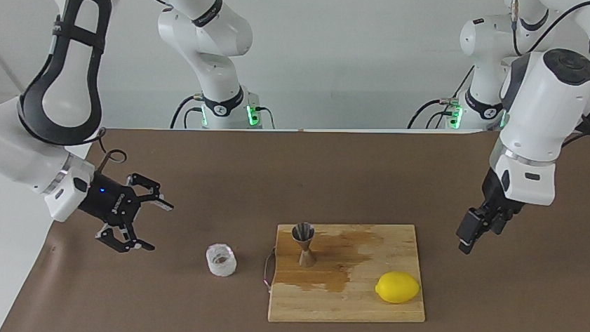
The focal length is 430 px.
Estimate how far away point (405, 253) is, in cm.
99.1
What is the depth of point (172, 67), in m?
1.795
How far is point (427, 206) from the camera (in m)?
1.096
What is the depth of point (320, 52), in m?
1.758
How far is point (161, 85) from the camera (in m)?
1.869
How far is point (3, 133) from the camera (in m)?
0.658
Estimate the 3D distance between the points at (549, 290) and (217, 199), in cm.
81.9
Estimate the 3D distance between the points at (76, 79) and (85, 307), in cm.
51.0
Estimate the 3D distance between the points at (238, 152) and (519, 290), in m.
0.803
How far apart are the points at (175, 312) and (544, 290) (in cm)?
80.6
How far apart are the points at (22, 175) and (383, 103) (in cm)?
151.3
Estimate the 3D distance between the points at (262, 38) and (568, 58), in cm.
139.1
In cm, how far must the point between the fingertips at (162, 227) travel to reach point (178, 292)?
15.7
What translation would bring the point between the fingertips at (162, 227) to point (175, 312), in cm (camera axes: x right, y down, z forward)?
1.1, 18.3, 3.8
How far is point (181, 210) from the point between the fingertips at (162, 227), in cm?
19.7
